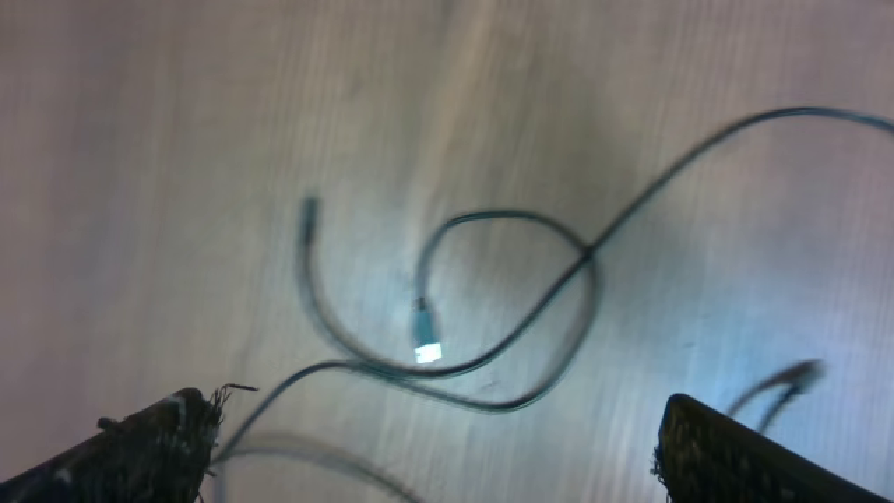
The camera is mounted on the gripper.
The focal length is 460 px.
Compute the lateral displacement of the small plug @ (426, 343) from the center of the fingertips.
=> Left by 1.4 cm.
If the hand keeps moving straight where it points, how far until the fingertips are level with the small plug @ (426, 343)?
=> 21.5 cm.
